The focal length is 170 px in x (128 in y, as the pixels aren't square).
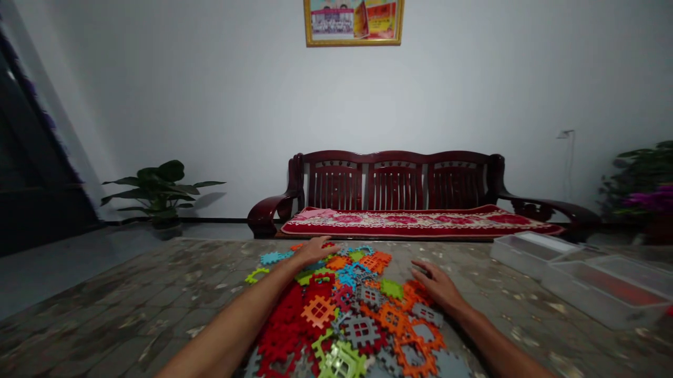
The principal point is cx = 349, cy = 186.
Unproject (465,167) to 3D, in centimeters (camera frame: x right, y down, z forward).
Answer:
(98.5, -21.5, 140.3)

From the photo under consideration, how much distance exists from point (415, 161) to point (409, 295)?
1.269 m

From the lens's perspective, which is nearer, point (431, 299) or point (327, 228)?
point (431, 299)

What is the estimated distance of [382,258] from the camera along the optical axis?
0.492m

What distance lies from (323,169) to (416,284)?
1.180 metres

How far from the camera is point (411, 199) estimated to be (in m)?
1.409

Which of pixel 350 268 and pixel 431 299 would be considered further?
pixel 350 268

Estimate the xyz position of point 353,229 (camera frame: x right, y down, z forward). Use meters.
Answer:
(0.024, 0.316, 0.927)

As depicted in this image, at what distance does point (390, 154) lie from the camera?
1.384 meters

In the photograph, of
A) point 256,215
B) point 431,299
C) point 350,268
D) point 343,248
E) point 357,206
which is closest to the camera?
point 431,299

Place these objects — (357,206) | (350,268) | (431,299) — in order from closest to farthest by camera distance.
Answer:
(431,299), (350,268), (357,206)

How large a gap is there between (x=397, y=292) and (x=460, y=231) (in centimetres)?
74.8

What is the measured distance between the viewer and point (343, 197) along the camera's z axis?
137.1 cm

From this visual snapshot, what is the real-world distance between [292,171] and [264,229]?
68.9 cm

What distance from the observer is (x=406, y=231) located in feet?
2.977

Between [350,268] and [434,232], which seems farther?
[434,232]

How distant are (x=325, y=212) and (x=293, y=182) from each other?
1.429 feet

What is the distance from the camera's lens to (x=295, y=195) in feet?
4.378

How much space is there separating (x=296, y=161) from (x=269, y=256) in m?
1.017

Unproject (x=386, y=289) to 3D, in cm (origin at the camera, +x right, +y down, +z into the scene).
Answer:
(8.4, 30.6, 37.2)

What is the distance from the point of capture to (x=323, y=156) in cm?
136.1

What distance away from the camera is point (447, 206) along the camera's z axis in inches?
55.96

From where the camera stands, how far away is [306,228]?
0.943 meters
